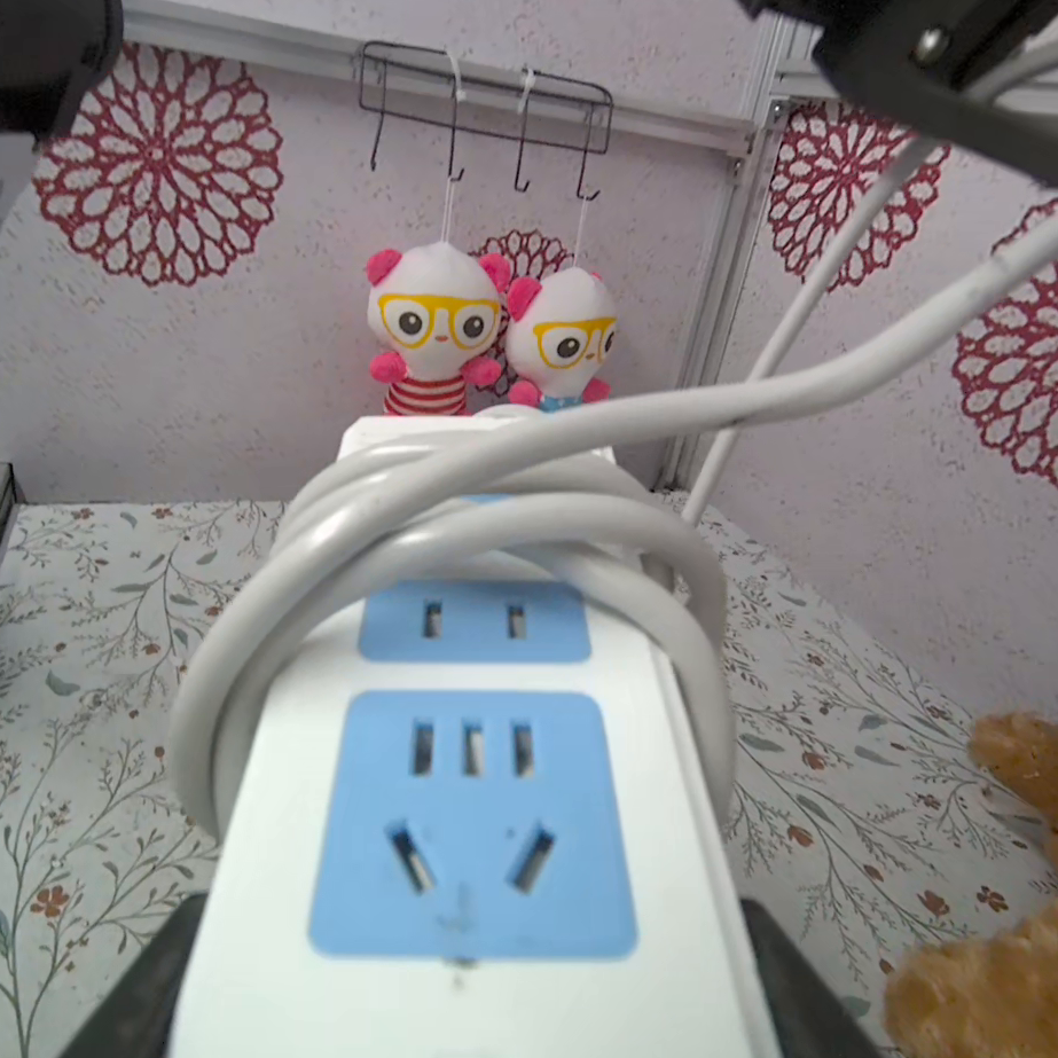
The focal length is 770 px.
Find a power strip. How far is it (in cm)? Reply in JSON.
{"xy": [476, 1021], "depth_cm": 6.7}
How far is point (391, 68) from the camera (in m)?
0.68
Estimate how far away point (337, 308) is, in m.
0.76
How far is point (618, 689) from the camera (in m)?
0.10
